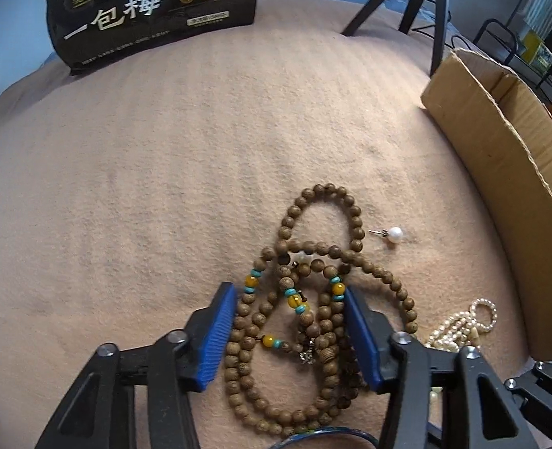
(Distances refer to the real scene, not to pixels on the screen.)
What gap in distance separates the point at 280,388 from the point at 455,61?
23.6 cm

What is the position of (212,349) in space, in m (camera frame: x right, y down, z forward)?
(-0.023, 0.043, 0.077)

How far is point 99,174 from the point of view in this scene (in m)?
0.137

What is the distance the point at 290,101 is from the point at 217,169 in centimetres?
7.7

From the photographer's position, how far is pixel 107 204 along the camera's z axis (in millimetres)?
129

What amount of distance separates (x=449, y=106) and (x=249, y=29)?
0.221 meters

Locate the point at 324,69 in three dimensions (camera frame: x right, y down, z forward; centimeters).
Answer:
(4.1, -13.7, 18.5)

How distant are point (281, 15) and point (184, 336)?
0.346 metres

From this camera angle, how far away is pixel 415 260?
0.124 meters

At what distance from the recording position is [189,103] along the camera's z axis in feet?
0.531

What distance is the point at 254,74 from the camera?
0.177 m

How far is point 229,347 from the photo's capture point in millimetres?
103

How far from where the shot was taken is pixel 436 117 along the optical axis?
16.2cm

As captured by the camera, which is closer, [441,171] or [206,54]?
[441,171]

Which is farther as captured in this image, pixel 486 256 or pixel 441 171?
pixel 441 171

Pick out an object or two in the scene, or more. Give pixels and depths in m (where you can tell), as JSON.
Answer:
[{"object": "wooden bead strand", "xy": [305, 307]}, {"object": "beige cloth", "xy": [144, 182], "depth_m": 0.136}]

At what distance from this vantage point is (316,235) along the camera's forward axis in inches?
5.03

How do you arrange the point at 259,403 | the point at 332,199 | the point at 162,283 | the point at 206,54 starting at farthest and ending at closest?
the point at 206,54 > the point at 332,199 > the point at 162,283 > the point at 259,403
